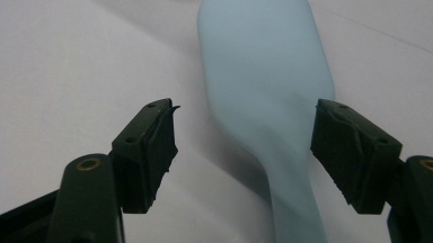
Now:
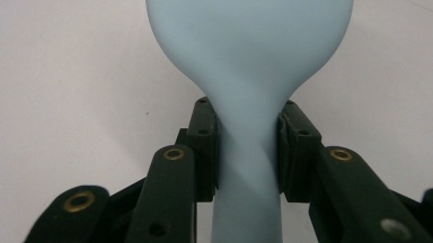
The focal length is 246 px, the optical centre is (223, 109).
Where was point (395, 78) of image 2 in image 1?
hidden
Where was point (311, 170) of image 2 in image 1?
on the gripper
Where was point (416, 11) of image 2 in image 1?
[355, 29]
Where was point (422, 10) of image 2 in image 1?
[361, 27]
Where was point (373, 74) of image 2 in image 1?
hidden
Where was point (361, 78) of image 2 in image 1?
hidden
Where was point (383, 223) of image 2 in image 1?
on the gripper
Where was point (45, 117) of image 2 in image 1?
out of view
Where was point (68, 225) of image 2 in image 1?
on the gripper
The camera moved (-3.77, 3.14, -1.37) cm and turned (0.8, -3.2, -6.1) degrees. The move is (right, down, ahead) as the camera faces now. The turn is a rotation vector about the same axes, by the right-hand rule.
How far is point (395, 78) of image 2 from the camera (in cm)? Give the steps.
In image 1: hidden, so can't triangulate
Estimated depth ≈ 17.4 cm
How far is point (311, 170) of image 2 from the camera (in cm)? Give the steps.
In image 1: it moves with the camera, so can't triangulate
Estimated depth ≈ 7.6 cm
